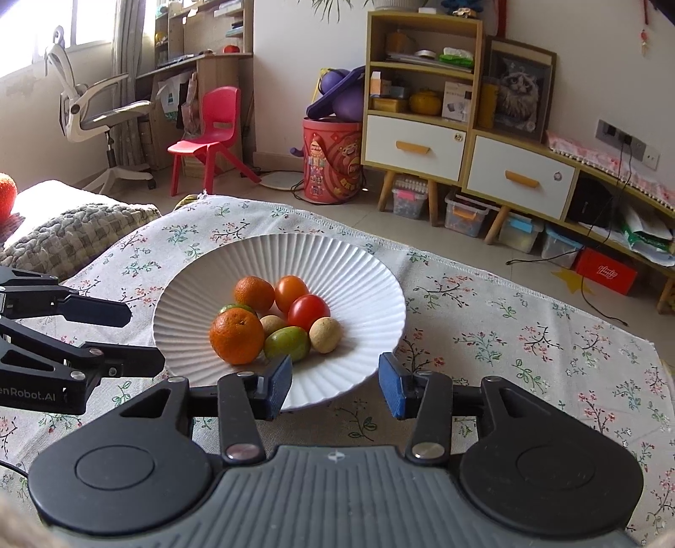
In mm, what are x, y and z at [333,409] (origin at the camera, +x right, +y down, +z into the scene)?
(-1, 89, 216)

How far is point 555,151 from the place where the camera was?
2.585 ft

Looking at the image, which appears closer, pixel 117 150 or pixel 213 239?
pixel 213 239

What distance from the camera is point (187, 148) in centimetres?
118.4

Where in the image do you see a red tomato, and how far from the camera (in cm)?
(308, 311), 24.7 cm

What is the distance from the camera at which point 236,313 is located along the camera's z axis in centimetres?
21.7

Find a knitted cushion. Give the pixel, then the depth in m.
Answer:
(79, 231), 0.358 m

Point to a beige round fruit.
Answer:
(325, 334)

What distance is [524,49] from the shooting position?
0.745 metres

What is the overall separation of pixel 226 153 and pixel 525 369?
1343 millimetres

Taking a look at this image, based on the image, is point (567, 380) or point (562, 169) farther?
point (562, 169)

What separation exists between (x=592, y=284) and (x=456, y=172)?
686 mm

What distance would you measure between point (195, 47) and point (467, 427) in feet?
7.839

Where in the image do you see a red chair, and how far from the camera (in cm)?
(211, 135), 130.7 cm

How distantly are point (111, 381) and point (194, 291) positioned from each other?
0.383 feet

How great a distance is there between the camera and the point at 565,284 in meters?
0.906

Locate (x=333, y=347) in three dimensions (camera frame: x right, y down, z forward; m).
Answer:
(-0.001, 0.045, 0.230)

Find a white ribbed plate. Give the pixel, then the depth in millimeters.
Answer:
[357,270], 298 millimeters

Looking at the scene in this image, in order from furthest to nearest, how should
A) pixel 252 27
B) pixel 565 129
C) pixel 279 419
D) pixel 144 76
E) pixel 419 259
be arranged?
1. pixel 144 76
2. pixel 252 27
3. pixel 565 129
4. pixel 419 259
5. pixel 279 419

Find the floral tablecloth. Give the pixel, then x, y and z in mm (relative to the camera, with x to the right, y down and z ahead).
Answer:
(527, 338), at (201, 54, 281)

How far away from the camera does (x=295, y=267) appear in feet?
1.042

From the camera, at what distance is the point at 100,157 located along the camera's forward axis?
140.4cm

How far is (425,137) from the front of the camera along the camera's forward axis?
951 mm
